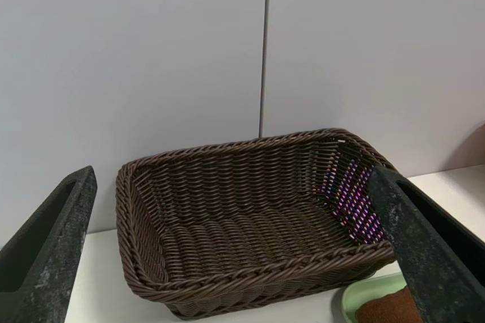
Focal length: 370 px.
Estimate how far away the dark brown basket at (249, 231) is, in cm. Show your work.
Physical size ~ 18.8 cm
Edge pixels: (245, 142), (270, 302)
Size in pixels = sqrt((270 - 245)**2 + (302 - 142)**2) = 162 px
Distance = focal length * physical size / size in pixels = 370 * 18.8 / 162 = 42.9 cm
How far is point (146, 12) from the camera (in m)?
0.345
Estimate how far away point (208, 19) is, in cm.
35.9
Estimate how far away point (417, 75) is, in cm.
44.8
